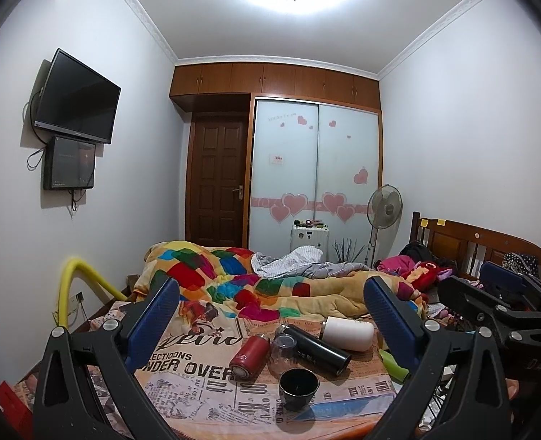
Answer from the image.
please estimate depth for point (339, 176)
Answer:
About 228 cm.
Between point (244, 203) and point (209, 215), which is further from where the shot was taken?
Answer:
Probably point (209, 215).
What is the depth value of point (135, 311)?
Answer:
9 cm or so.
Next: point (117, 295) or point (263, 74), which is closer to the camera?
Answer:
That would be point (117, 295).
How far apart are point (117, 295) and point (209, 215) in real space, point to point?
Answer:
I get 179 cm.
